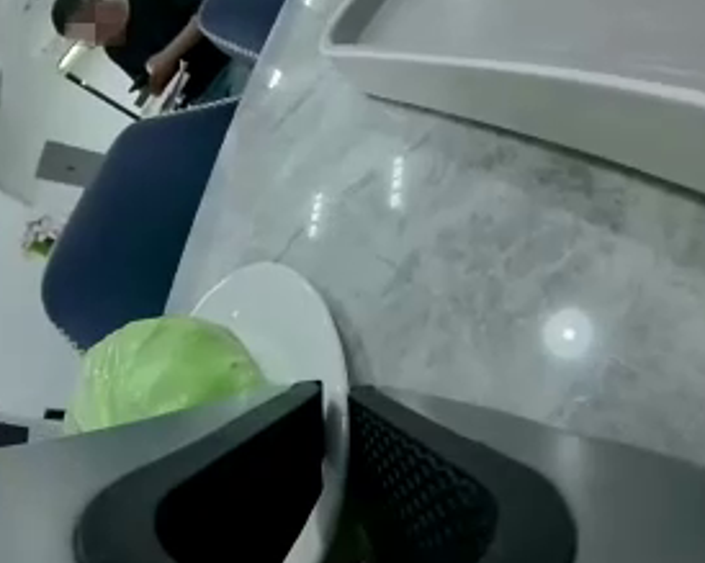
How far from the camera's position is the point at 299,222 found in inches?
7.43

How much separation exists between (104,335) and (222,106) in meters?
0.328

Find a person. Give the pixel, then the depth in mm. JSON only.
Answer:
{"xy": [129, 34], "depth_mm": 1155}

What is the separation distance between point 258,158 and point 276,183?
0.053 m

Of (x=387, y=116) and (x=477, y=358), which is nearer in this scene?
(x=477, y=358)

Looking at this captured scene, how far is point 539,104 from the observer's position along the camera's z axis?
0.279 ft

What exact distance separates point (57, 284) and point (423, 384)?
1.308ft

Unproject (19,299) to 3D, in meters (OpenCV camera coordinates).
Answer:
(-2.066, 0.200, 2.007)

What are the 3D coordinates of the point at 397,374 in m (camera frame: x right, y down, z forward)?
(0.014, 0.028, 0.120)

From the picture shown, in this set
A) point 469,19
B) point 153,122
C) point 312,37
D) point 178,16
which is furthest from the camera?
point 178,16

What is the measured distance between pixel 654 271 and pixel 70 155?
1.388 meters

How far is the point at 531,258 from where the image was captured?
97 mm

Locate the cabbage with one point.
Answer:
(163, 368)

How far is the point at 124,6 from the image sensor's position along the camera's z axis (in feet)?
3.562

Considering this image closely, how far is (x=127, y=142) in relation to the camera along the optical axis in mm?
427

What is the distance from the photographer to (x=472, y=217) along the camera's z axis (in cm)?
11.5

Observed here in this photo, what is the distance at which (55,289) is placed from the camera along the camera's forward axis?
0.345 metres

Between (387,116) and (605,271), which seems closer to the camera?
(605,271)

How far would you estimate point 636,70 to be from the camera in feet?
0.247
